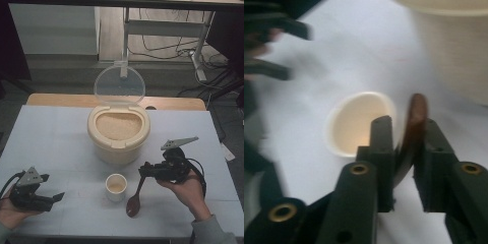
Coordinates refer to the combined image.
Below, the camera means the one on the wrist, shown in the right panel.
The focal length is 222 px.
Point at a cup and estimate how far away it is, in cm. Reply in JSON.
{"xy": [357, 122], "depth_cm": 21.9}
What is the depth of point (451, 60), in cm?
16.5
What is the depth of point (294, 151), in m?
0.29
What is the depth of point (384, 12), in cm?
37.2
